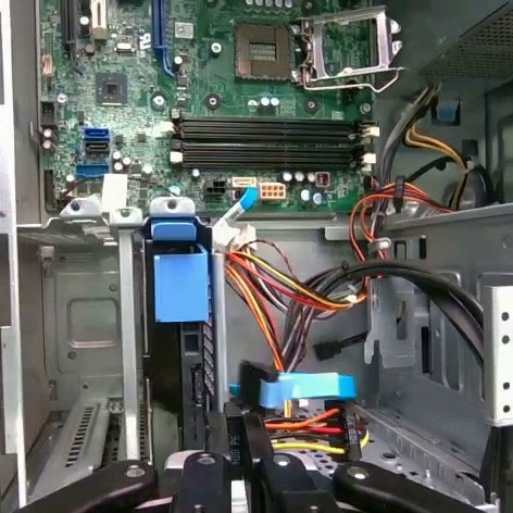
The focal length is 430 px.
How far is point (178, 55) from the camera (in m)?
0.303
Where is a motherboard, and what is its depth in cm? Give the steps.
Location: (173, 97)
Endpoints: (40, 106), (371, 106)
Size in pixels = 371 - 40 = 331 px
Actual size: about 23.9 cm
Depth = focal length * actual size / size in pixels = 430 * 23.9 / 331 = 31.0 cm
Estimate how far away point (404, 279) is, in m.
0.285
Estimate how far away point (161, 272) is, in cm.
16.5
